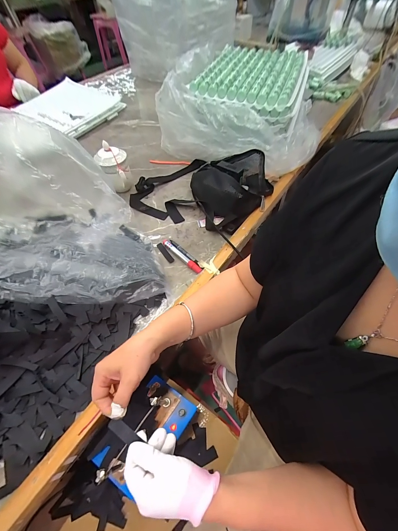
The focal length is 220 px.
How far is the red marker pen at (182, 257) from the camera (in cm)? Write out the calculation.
Opposite edges: (164, 239), (201, 271)
True span across the line of sight ≈ 12.0 cm
Span in pixels = sqrt((201 - 164)^2 + (271 - 239)^2) = 49 px
Depth = focal length * true span / span in pixels = 220 * 12.0 / 49 = 53.9 cm
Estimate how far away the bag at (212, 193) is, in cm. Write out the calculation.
Opposite edges: (130, 206), (241, 255)
True span across the line of sight ≈ 35.0 cm
Span in pixels = sqrt((241 - 130)^2 + (255 - 206)^2) = 121 px
Depth = focal length * true span / span in pixels = 220 * 35.0 / 121 = 63.6 cm
